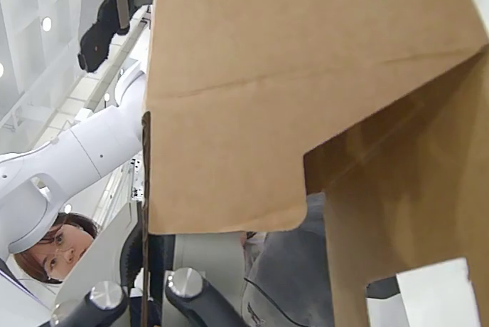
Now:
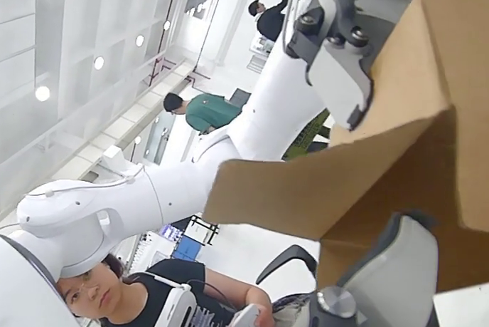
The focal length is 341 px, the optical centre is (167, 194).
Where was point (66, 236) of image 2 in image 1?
[3, 212]
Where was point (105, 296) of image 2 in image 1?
[81, 256]
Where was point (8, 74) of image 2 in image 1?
out of view
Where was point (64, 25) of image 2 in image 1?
out of view
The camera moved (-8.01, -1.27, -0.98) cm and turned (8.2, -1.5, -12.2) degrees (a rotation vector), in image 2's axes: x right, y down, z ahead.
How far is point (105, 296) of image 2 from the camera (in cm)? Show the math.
In image 1: (81, 256)
Lens distortion: small
Corrected for the turn = (81, 256) rotated by (-8.2, 1.5, 12.2) degrees = (71, 288)
Shift in x = 71 − 105 = -34 px
Pixels from centre = 71 − 167 = -96 px
Depth = (focal length × move right − pixels from centre × move ahead) / shift = (341 × (-8.01) − (-96) × (-0.98)) / (-34) = (-2731.41 − 94.08) / (-34) = -2825.49 / (-34) = 83.1 cm
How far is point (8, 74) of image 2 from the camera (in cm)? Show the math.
In image 1: out of view, so can't triangulate
Depth by eye ≈ 414.5 cm
